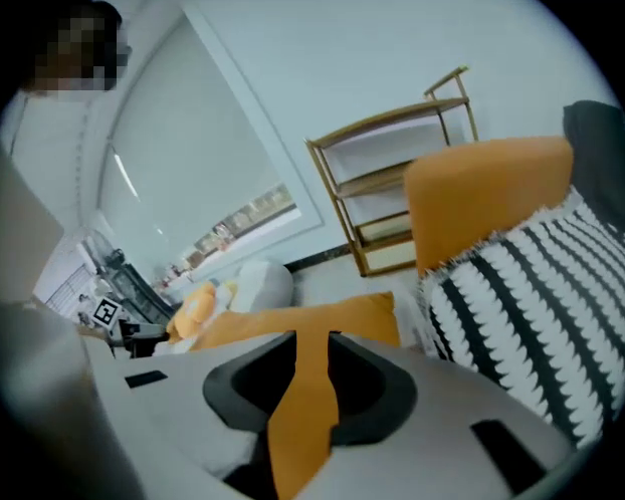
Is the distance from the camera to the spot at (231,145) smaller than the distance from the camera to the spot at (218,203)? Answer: Yes.
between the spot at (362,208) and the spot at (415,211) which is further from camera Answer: spot at (362,208)
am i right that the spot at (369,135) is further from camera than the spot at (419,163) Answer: Yes.
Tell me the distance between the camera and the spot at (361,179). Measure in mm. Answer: 729
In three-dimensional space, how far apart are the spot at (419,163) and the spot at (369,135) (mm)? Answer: 673
